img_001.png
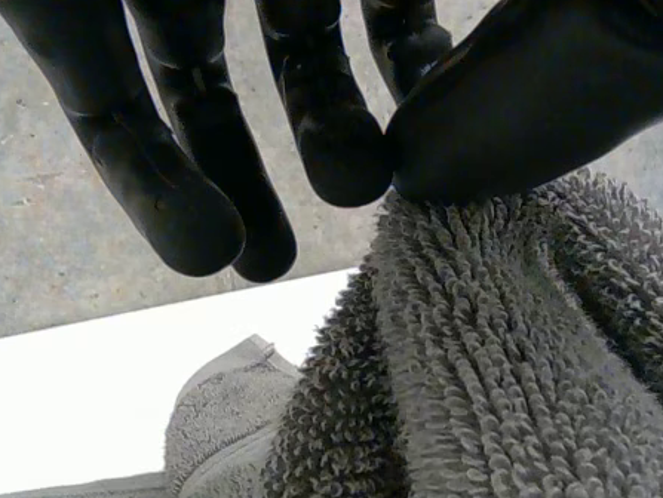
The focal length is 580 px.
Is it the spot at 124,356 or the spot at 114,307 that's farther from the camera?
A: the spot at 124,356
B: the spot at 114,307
B
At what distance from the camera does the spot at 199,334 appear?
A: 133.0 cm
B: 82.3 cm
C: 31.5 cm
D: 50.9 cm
D
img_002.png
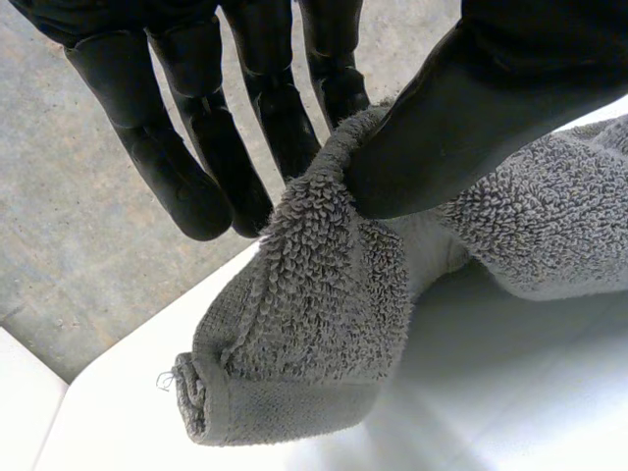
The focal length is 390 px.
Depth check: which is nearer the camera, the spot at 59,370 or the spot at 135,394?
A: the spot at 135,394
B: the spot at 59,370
A
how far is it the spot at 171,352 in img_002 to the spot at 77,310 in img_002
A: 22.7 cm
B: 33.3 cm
A
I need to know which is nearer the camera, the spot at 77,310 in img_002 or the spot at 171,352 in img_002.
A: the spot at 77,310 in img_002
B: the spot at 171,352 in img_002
B
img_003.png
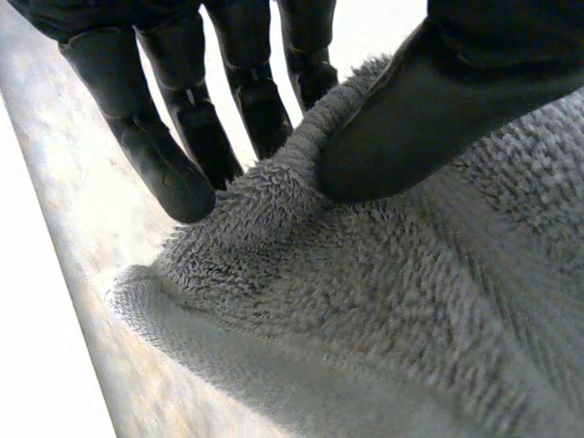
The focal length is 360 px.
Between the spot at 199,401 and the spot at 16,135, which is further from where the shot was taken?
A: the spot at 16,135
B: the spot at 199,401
A
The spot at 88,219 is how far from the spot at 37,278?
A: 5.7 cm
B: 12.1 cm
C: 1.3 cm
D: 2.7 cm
B
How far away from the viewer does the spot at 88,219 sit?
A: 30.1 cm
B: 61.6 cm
B
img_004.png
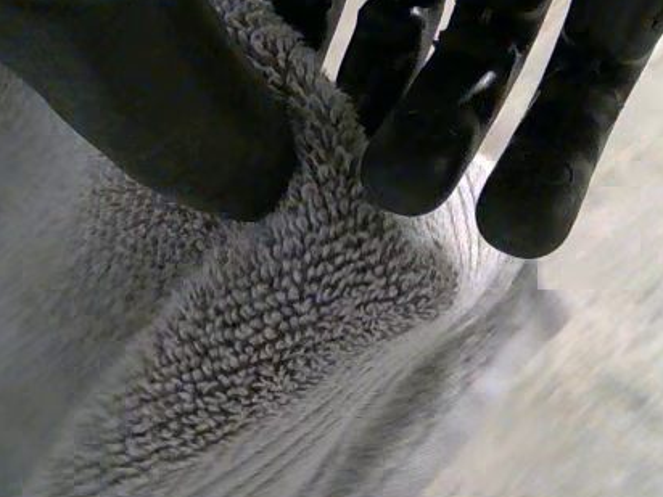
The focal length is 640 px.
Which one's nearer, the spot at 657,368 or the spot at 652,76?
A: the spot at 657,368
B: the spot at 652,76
A
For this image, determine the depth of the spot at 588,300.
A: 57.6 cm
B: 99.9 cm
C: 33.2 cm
A
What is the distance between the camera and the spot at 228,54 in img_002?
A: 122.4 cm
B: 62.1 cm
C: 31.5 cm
B
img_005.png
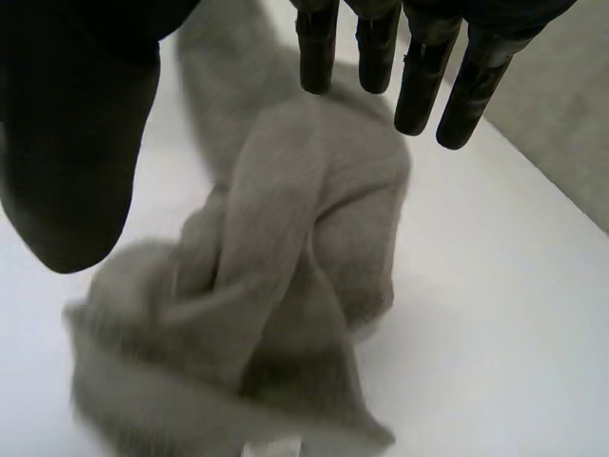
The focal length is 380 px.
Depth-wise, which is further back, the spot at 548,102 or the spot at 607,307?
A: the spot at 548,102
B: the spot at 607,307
A
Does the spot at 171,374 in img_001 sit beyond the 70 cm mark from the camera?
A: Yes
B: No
B
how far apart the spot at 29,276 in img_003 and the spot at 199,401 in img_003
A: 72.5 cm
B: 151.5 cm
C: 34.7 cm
C
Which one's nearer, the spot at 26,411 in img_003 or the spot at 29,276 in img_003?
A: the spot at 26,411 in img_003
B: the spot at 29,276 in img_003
A
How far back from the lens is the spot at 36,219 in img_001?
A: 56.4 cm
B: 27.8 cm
A
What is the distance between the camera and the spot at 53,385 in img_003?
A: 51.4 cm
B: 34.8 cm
A
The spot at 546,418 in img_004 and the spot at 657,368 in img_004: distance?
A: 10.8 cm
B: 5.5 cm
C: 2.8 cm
A
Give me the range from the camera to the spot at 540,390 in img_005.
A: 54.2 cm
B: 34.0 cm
B
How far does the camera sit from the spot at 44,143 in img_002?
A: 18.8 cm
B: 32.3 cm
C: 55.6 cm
C
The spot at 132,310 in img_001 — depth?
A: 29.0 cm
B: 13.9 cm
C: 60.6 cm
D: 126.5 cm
C
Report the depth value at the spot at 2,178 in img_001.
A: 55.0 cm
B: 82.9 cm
A
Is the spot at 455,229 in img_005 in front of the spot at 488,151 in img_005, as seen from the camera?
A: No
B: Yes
B
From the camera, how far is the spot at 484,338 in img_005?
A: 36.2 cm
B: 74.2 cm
A
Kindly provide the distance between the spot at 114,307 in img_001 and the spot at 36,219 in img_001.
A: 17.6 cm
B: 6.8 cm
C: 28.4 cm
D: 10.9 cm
D
